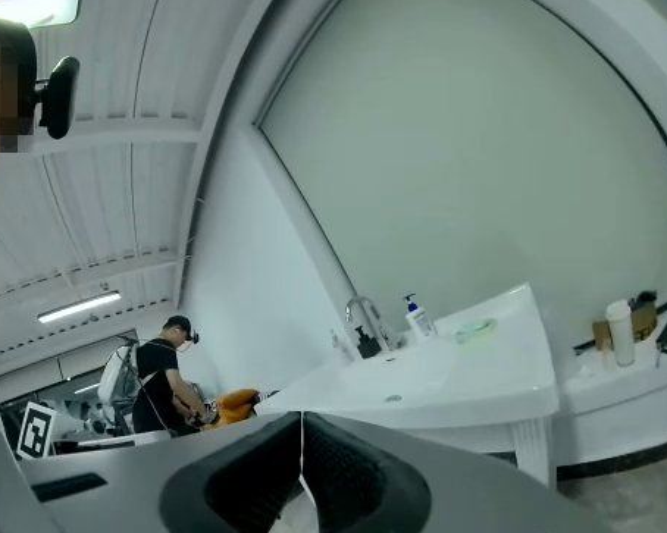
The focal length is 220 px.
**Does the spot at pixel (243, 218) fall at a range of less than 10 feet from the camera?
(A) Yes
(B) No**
A

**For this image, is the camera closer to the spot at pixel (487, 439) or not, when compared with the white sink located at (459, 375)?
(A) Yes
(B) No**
A

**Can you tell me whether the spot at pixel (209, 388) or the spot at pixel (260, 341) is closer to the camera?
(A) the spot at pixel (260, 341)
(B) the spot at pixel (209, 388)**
A

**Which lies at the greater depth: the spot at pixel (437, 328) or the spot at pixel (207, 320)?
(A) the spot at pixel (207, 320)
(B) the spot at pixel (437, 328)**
A

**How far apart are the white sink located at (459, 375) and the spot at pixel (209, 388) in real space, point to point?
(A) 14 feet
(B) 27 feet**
A

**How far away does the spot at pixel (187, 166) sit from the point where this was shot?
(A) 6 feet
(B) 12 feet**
A

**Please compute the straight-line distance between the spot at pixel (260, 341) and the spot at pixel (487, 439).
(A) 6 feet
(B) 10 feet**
A

